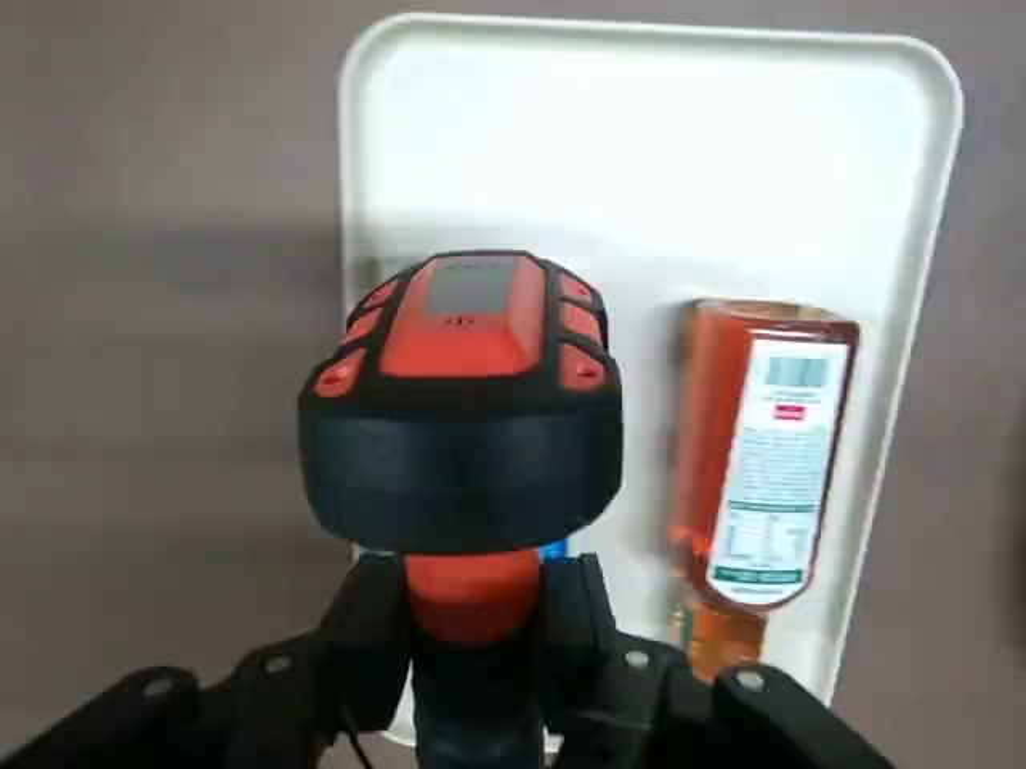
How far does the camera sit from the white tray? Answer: 10.9 inches
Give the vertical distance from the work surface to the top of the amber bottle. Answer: 2.4 inches
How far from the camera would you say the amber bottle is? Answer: 9.6 inches
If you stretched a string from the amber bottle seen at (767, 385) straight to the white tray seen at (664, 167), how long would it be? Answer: 4.3 inches
